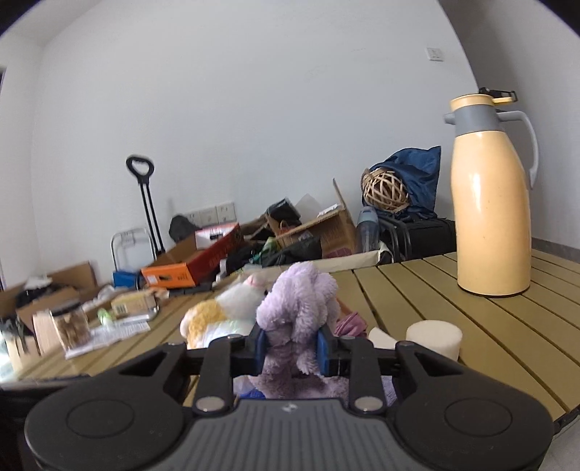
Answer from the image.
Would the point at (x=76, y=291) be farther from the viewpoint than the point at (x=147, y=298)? yep
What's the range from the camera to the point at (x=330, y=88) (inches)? 42.1
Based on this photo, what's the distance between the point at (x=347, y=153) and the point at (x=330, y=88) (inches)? 13.1
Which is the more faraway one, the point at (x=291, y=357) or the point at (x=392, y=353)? point at (x=291, y=357)
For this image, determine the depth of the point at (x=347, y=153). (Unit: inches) 44.3
